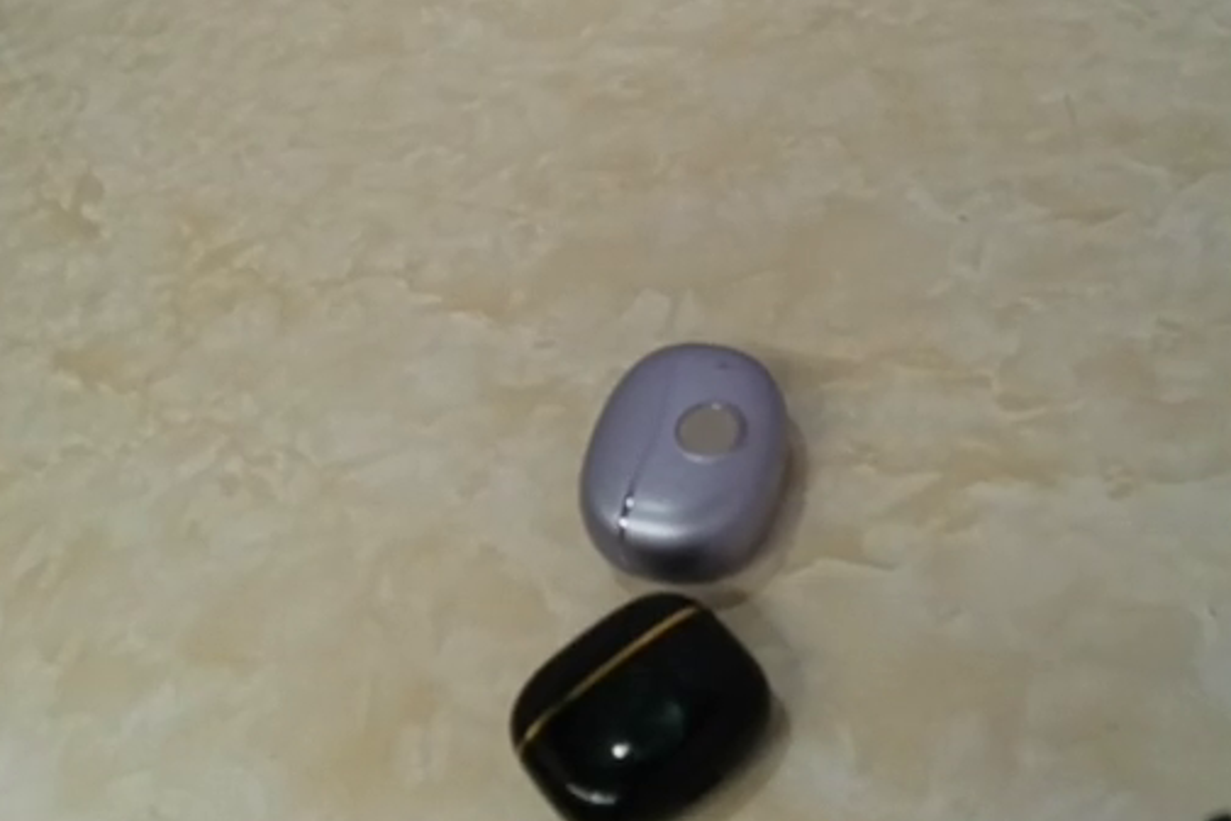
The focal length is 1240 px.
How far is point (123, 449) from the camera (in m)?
0.374
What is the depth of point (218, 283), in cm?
42.1
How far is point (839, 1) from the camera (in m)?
0.449
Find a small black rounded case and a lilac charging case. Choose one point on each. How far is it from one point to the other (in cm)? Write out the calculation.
Small black rounded case: at (647, 707), depth ≈ 24.8 cm
Lilac charging case: at (691, 444), depth ≈ 29.0 cm
Gap in the image plane ≈ 5.0 cm
Depth gap = 29.0 - 24.8 = 4.2 cm
Straight-line distance = √(gap in the image plane² + depth gap²) = √(5.0² + 4.2²) = 6.5 cm
